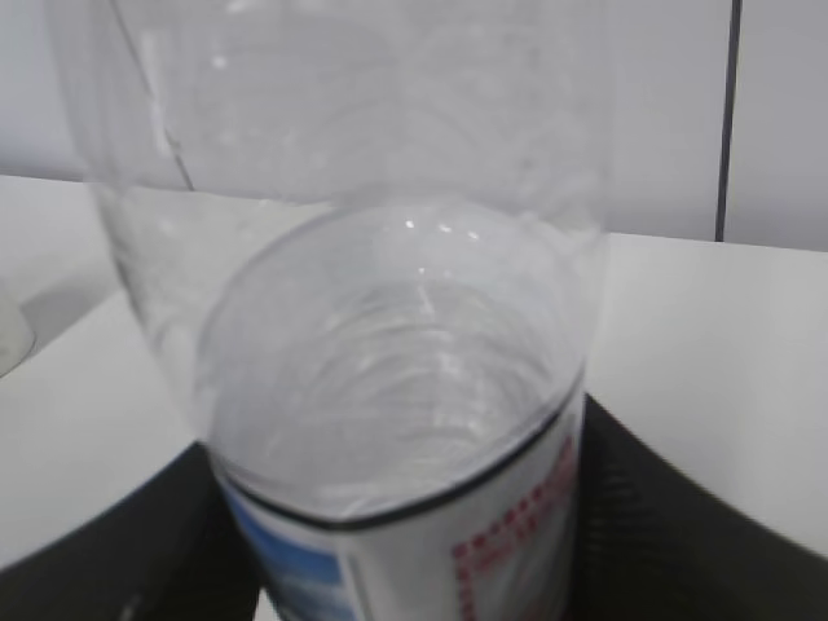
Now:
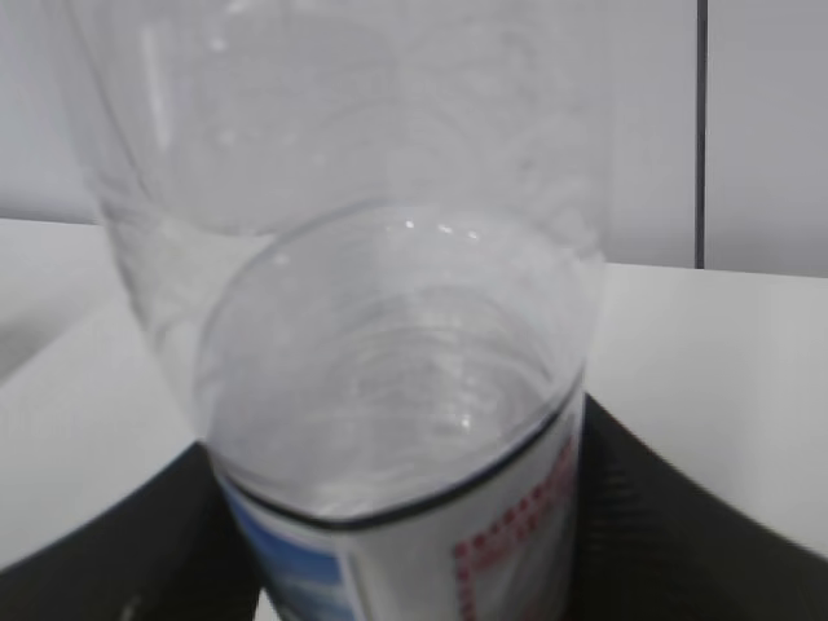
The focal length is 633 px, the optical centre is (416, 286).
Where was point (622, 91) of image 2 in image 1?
[652, 68]
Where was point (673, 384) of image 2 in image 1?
[691, 350]
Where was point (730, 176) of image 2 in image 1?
[752, 153]
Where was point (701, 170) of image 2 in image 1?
[725, 146]
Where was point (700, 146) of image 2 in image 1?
[725, 124]
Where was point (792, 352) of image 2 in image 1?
[804, 322]
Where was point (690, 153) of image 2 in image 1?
[715, 130]
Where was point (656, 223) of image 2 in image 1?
[678, 196]
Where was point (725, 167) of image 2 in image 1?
[748, 144]
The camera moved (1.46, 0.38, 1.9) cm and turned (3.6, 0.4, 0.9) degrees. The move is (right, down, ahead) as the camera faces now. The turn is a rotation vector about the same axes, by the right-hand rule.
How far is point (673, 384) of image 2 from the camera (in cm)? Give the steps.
Same point in image 1: (691, 350)
Lens distortion: small
Without the rotation = (691, 350) rotated by (-3.6, -0.4, -0.9) degrees = (689, 386)
Disparity in x = 689 − 673 = 16 px
Pixels from centre = 689 − 416 = 273 px
Depth = (focal length × move right − pixels from centre × move ahead) / disparity = (633 × 1.46 − 273 × 1.9) / 16 = (924.18 − 518.7) / 16 = 405.48 / 16 = 25.3 cm
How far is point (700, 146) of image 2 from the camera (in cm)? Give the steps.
Same point in image 1: (725, 124)
Lens distortion: small
Without the rotation = (725, 124) rotated by (-3.6, -0.4, -0.9) degrees = (713, 162)
Disparity in y = 162 − 146 = 16 px
Pixels from centre = 162 − 286 = -124 px
Depth = (focal length × move down − pixels from centre × move ahead) / disparity = (633 × 0.38 − (-124) × 1.9) / 16 = (240.54 − (-235.6)) / 16 = 476.14 / 16 = 29.8 cm
